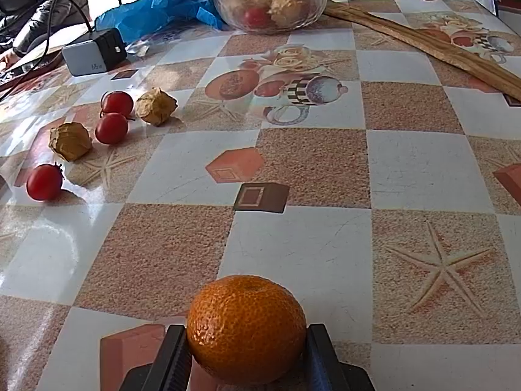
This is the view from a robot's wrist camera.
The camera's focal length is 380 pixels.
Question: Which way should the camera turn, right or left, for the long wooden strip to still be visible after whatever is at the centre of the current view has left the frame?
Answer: Right.

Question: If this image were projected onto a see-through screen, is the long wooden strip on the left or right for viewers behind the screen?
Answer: Left.

